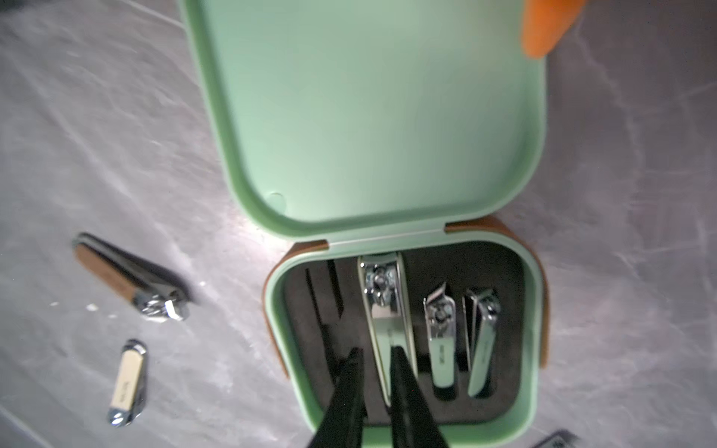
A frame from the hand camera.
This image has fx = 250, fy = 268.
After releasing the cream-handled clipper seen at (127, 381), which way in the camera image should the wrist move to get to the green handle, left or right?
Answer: right
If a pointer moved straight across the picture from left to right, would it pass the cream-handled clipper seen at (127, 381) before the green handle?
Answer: yes
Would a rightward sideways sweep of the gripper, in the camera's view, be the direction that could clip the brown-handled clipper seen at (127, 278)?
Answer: no
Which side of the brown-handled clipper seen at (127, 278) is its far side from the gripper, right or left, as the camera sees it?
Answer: left
